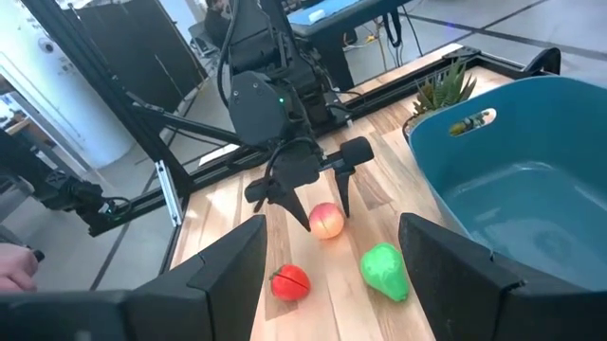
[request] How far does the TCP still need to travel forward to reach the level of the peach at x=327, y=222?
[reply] About 28.4 centimeters
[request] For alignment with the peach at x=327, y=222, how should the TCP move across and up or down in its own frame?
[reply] 2.1 centimeters to the right, then 16.1 centimeters down
